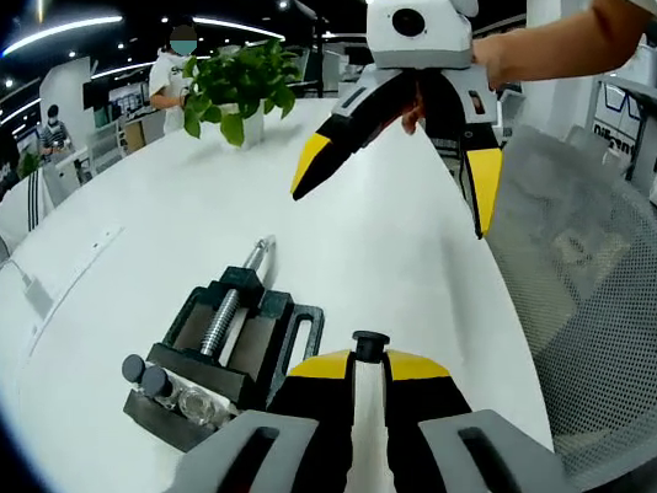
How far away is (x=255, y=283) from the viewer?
20.6cm

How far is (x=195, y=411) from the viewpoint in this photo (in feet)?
0.351

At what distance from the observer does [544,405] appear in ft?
0.401

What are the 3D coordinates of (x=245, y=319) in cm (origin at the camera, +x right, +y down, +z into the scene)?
(-6.6, 5.6, 19.1)

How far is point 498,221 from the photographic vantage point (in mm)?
292

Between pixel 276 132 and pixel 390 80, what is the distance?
718 millimetres

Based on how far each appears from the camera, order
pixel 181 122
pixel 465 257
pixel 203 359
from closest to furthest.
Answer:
1. pixel 203 359
2. pixel 465 257
3. pixel 181 122

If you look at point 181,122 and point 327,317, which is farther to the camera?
point 181,122

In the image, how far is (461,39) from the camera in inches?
4.50

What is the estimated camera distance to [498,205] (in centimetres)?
29.9

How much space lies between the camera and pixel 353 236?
31.4cm

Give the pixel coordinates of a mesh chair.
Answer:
(601,311)

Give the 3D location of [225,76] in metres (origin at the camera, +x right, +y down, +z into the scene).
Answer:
(-0.274, -0.417, 0.515)

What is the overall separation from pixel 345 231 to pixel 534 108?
8.215 feet

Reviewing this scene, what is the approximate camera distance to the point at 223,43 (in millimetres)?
4316

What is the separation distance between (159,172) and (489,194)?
0.733 metres

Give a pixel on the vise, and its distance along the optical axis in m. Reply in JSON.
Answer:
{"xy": [225, 342], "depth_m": 0.172}

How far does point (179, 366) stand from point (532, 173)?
415mm

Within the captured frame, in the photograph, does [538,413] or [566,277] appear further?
[566,277]
